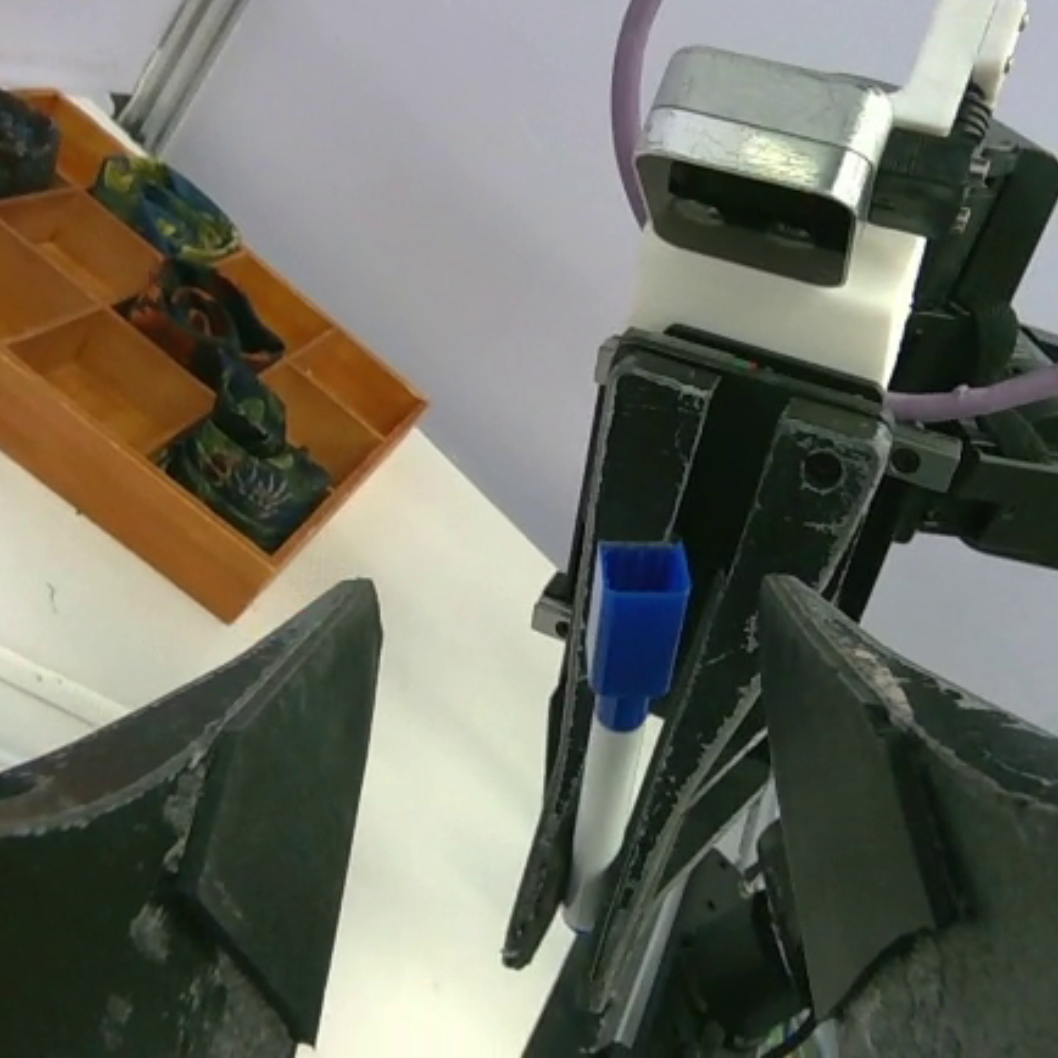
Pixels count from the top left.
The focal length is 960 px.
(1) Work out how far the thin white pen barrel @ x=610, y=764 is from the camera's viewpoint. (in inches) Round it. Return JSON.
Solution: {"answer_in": 7}
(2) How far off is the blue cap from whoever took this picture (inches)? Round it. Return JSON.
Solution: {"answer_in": 6}
